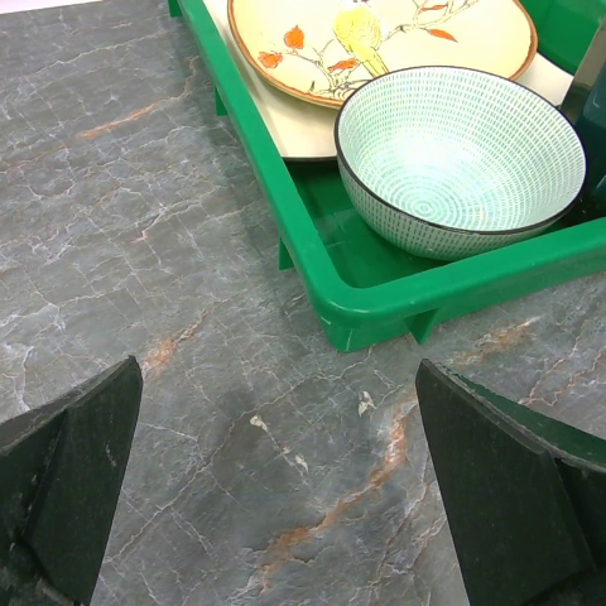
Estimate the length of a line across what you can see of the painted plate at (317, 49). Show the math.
Real span ~ 17.9 cm
Edge pixels: (243, 53), (535, 53)
Span in pixels = 535 - 243 = 292 px
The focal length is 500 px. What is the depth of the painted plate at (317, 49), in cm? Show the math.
Depth = focal length * real span / span in pixels = 500 * 17.9 / 292 = 30.7 cm
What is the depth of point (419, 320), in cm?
21.2
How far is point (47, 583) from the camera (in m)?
0.090
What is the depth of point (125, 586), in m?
0.179
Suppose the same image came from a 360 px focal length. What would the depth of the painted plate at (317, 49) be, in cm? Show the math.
Depth = focal length * real span / span in pixels = 360 * 17.9 / 292 = 22.1 cm
